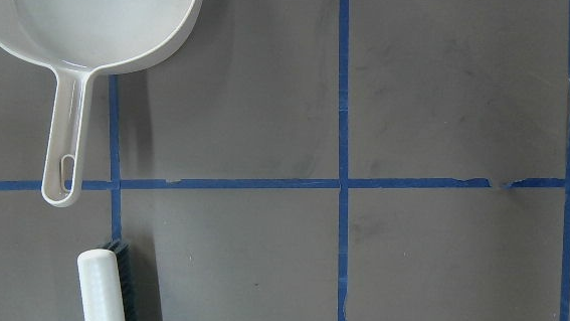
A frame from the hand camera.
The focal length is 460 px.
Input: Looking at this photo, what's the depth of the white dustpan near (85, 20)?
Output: I'd say 49.1 cm.
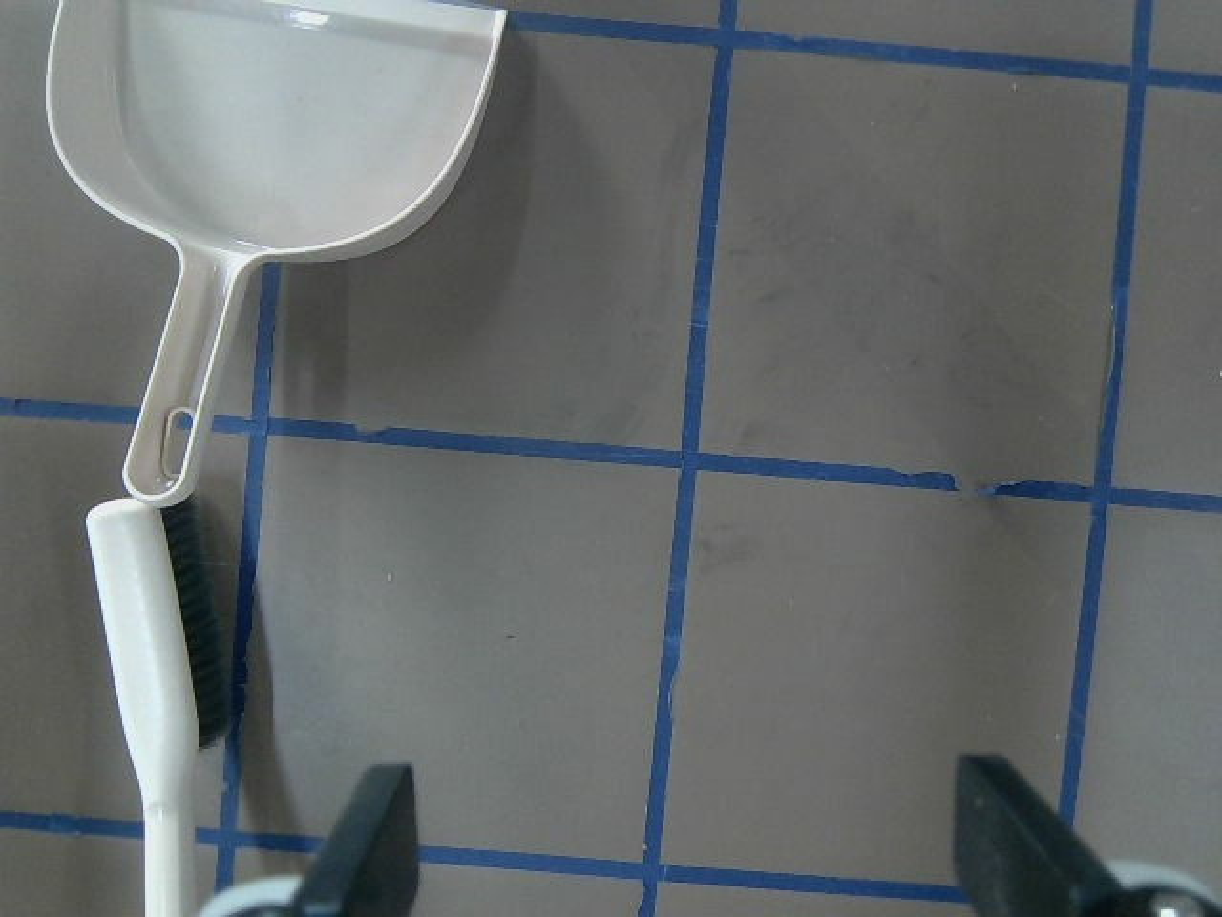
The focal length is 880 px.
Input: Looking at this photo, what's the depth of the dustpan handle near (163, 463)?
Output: I'd say 44.6 cm.
